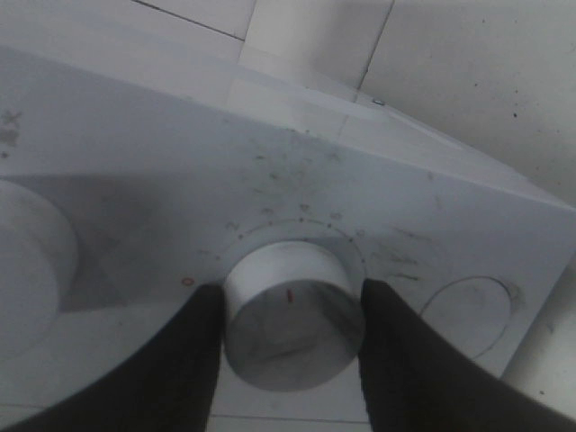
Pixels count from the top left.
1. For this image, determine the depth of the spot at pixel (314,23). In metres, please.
0.525 m
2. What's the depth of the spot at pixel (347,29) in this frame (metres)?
0.434 m
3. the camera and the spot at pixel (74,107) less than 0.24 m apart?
yes
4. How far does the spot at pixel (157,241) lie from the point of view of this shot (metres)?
0.113 m
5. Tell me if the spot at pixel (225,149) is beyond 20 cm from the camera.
no
